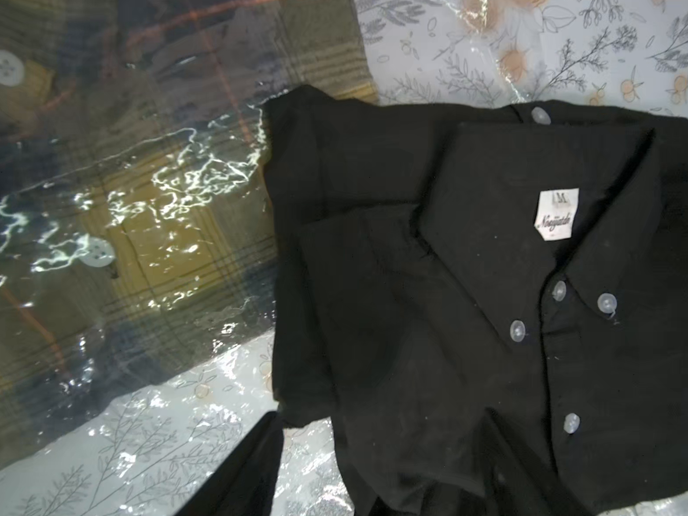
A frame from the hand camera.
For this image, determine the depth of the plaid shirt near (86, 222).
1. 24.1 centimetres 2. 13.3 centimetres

2

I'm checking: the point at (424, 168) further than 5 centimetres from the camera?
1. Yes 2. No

1

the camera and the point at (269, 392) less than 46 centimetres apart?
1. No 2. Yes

2

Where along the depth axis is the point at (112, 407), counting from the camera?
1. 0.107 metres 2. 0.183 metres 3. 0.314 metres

2

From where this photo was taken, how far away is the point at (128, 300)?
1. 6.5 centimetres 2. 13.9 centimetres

2

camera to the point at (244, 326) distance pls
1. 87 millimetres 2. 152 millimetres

2

